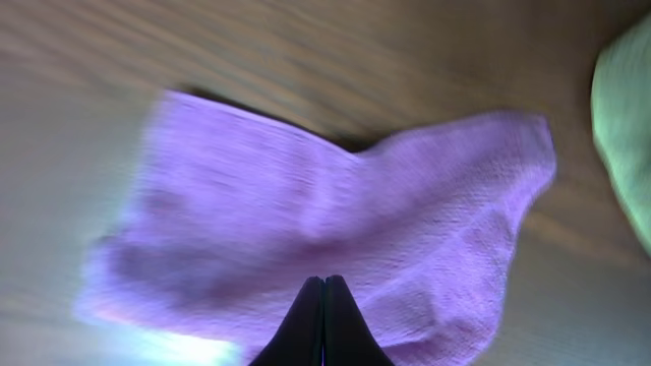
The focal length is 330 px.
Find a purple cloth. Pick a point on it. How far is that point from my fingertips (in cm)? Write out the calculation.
Where the fingertips would meet: pixel (321, 302), depth ≈ 9.5 cm
Purple cloth: pixel (262, 209), depth ≈ 23.7 cm
Ahead = object depth − fingertip depth = 23.7 − 9.5 = 14.2 cm
Right of the fingertips ≈ -4.3 cm
Down from the fingertips ≈ -1.5 cm
Total distance = √(ahead² + right² + down²) = √(14.2² + (-4.3)² + (-1.5)²) = 14.9 cm
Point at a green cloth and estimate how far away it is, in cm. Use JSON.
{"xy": [623, 72], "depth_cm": 21.9}
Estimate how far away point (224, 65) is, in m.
0.222
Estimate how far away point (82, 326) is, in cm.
25.7
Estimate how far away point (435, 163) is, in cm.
23.2
